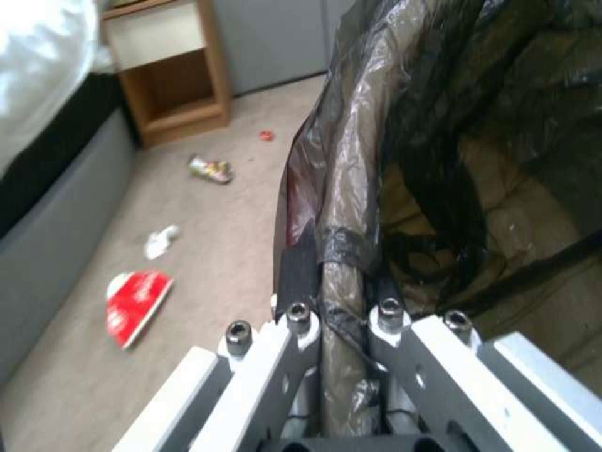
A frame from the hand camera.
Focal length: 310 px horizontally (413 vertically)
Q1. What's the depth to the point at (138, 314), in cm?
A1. Roughly 72 cm

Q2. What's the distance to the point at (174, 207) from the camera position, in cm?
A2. Roughly 107 cm

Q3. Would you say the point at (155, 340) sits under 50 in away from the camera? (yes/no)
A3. Yes

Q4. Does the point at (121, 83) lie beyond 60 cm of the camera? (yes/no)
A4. Yes

